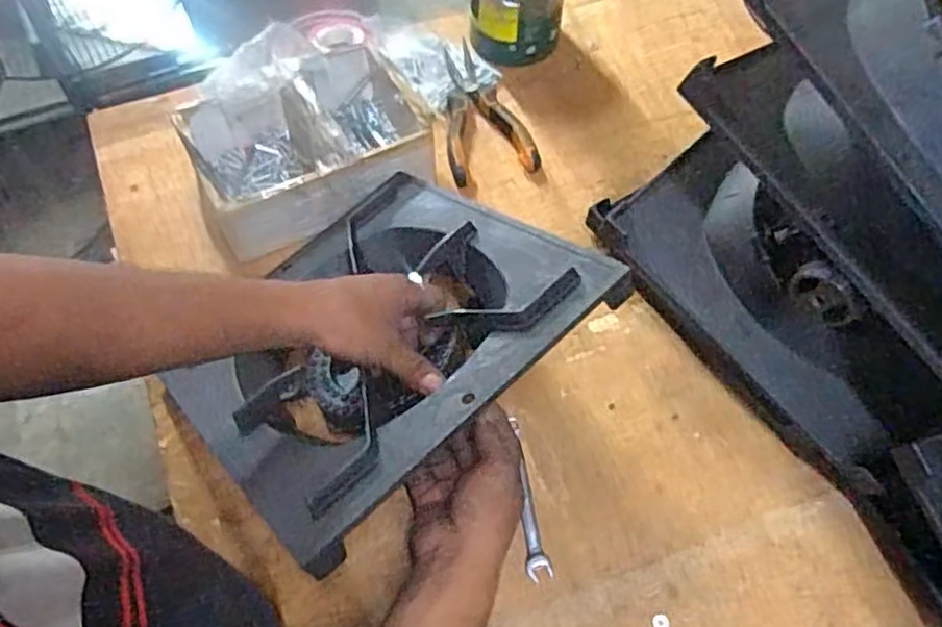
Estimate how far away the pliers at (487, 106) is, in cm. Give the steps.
Opposite edges: (443, 56), (470, 182)
Actual size across the line of sight: about 14.1 cm
Apparent size = sqrt((470 - 443)^2 + (182 - 56)^2) = 129 px
Focal length: about 720 px
Depth = focal length * actual size / apparent size = 720 * 14.1 / 129 = 78.7 cm
